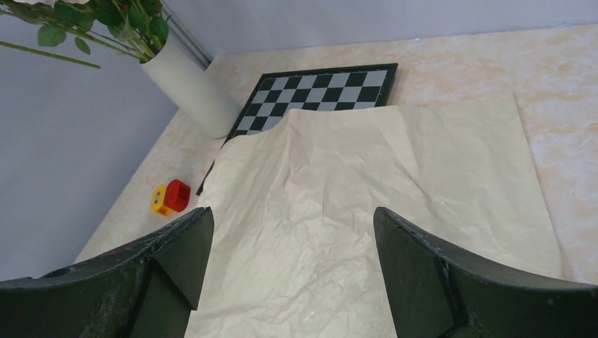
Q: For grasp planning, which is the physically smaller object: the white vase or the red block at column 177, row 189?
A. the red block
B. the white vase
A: A. the red block
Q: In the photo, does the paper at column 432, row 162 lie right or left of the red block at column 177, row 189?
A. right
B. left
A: A. right
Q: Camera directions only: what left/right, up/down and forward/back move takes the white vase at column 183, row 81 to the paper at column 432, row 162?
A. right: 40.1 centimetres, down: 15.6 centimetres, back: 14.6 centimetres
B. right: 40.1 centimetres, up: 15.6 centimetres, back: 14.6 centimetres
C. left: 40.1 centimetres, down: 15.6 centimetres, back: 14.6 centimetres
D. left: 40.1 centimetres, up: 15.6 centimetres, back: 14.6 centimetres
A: A. right: 40.1 centimetres, down: 15.6 centimetres, back: 14.6 centimetres
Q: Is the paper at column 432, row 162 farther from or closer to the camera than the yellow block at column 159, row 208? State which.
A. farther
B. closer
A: B. closer
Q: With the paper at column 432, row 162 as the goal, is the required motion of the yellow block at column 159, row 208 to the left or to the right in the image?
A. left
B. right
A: B. right
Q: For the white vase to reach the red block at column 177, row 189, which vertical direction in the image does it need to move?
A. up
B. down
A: B. down
